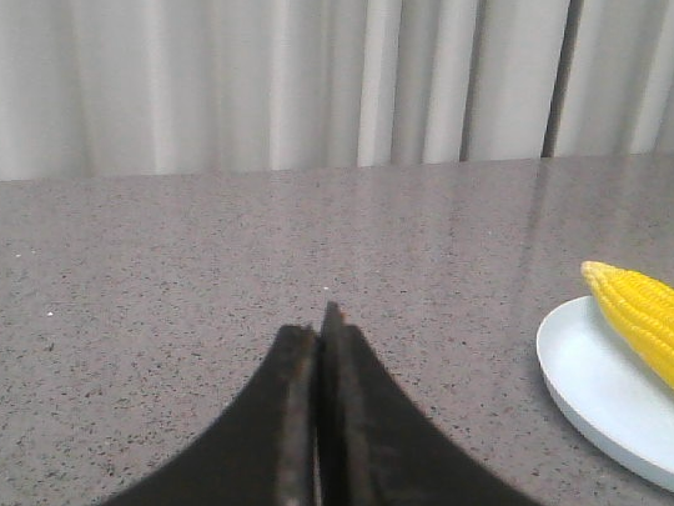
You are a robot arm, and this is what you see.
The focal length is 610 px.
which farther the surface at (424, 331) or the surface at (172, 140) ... The surface at (172, 140).
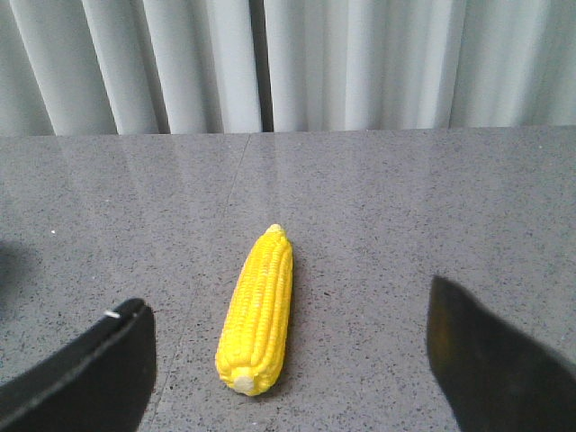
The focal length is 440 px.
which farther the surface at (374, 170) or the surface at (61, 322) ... The surface at (374, 170).
